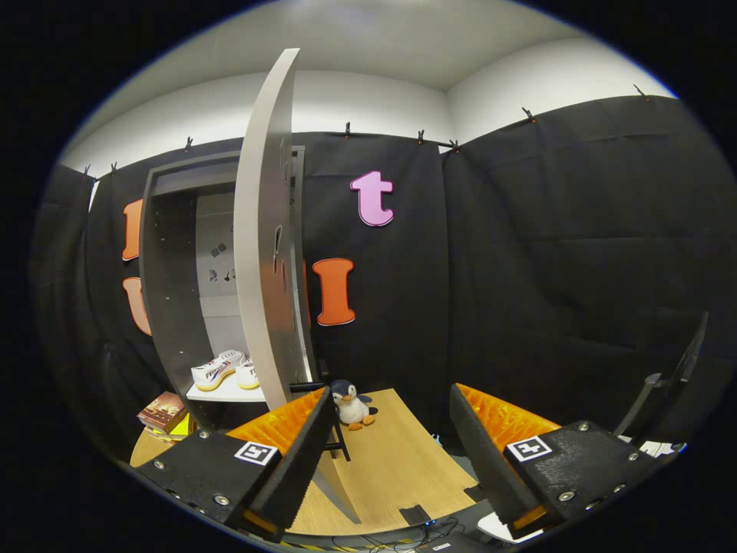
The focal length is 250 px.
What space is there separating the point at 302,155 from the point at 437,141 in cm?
85.8

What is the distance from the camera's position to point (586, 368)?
20.83 inches

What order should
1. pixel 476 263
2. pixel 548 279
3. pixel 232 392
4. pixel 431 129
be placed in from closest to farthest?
pixel 232 392 → pixel 548 279 → pixel 476 263 → pixel 431 129

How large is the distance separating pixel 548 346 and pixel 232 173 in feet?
3.551

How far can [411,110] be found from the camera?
107.1 cm

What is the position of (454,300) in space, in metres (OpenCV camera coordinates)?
(0.374, 0.121, 1.053)

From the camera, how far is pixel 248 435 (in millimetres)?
82

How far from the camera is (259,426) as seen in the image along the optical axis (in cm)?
9.0

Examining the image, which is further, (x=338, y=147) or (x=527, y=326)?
(x=338, y=147)

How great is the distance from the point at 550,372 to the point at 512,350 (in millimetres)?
188

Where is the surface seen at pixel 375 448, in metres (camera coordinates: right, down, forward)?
(0.005, 0.595, 0.590)

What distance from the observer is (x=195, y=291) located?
0.627 metres

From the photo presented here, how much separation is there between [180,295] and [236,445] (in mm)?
646

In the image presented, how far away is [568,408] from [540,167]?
0.993 meters

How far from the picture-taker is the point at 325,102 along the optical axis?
3.194 feet

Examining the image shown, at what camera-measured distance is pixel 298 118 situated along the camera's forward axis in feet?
3.086

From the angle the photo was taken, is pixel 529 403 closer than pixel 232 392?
No

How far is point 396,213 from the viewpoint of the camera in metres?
1.021

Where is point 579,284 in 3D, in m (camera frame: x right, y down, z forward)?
(0.643, 0.020, 0.574)

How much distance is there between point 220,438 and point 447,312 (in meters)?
1.090

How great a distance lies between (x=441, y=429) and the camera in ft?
3.647

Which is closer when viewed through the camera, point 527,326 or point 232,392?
point 232,392

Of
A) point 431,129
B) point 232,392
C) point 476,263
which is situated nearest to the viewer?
point 232,392
